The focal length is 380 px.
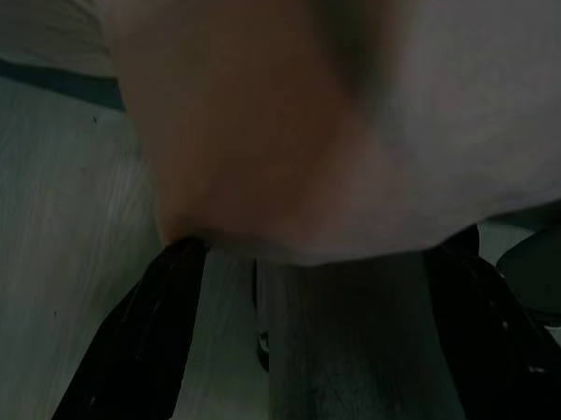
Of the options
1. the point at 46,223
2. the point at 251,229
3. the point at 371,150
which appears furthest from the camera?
the point at 46,223

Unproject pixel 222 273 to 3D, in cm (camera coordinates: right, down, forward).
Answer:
(-7.2, 8.0, 48.0)

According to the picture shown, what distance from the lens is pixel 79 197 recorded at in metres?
0.457

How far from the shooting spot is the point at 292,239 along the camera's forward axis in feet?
0.282

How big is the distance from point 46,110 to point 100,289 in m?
0.225

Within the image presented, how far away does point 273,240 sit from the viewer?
0.089 m

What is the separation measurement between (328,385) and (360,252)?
0.152ft

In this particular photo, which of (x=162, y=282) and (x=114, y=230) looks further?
(x=114, y=230)

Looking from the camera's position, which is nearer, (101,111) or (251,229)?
(251,229)

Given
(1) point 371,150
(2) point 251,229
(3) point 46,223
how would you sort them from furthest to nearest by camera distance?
(3) point 46,223
(2) point 251,229
(1) point 371,150

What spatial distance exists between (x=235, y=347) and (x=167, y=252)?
16.91 inches

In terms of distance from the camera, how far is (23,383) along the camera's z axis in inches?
17.82

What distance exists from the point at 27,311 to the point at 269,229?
482 mm

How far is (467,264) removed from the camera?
0.082 meters

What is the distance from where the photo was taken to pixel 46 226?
1.483 feet

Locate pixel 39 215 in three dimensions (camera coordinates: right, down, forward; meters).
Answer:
(-0.285, 0.006, 0.451)

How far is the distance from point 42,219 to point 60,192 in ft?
0.125

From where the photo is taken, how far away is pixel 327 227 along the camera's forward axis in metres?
0.080

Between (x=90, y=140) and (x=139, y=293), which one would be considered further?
(x=90, y=140)

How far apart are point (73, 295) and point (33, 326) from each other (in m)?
0.058

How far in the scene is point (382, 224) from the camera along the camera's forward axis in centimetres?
8.0

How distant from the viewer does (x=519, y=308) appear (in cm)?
7.3

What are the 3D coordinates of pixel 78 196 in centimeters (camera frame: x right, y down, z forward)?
(-24.2, -1.6, 45.7)
